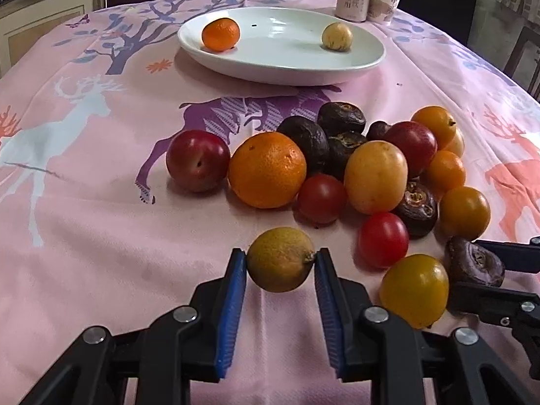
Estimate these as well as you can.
Give me the width of the small dull-yellow fruit at pixel <279, 258>, please. A rough figure will do.
Answer: 3 cm
How far would I have to move to get from the small dull-yellow fruit at pixel <279, 258> to the white plate at pixel <279, 48> in a straight line? A rough figure will do.
Answer: 32 cm
If you measured from the camera, would the small dull-yellow fruit at pixel <279, 258> or the white plate be closer?
Answer: the small dull-yellow fruit
